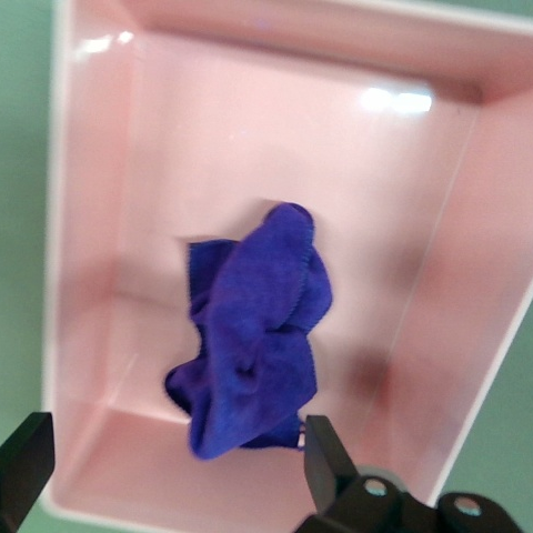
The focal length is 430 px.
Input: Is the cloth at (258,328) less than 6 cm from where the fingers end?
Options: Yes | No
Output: No
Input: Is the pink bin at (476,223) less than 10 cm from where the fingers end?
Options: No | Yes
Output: No
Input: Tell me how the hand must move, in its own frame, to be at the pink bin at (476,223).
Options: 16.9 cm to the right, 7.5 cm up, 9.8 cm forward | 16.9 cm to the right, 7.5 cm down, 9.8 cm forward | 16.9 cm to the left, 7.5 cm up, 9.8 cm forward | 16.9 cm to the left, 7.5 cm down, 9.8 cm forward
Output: 16.9 cm to the right, 7.5 cm up, 9.8 cm forward
